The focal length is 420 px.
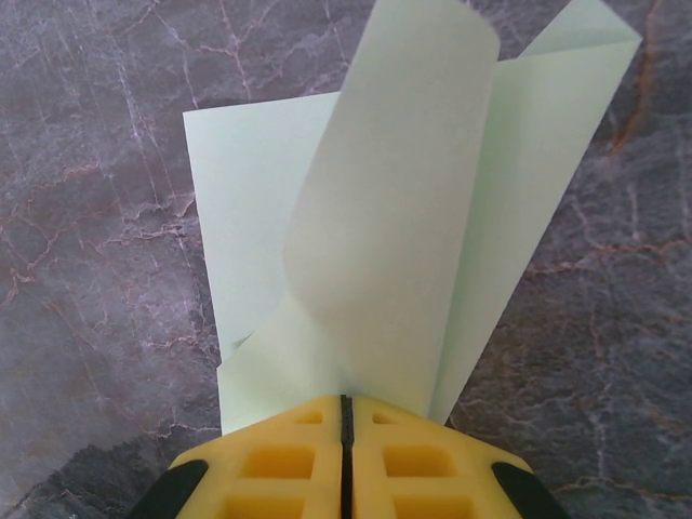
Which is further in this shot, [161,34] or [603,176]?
[161,34]

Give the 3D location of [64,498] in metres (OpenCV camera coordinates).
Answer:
(-0.118, 0.100, 0.172)

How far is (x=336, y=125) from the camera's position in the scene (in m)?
0.077

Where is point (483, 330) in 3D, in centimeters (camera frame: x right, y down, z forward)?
(2.4, 1.3, 7.5)

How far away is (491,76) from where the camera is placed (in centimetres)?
6.4

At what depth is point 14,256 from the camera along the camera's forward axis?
0.144 m

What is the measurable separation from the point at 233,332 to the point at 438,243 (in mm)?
57

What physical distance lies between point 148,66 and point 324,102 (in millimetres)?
48

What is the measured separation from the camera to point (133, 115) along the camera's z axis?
0.102 meters

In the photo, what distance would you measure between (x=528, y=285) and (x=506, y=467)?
0.028 meters

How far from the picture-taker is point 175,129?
9.7 centimetres

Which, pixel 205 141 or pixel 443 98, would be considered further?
pixel 205 141

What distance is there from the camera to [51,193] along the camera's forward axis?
125 mm

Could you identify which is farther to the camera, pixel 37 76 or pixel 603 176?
pixel 37 76

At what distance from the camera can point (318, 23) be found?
0.076m

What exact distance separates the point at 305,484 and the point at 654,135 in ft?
0.223

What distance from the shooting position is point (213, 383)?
0.112 meters
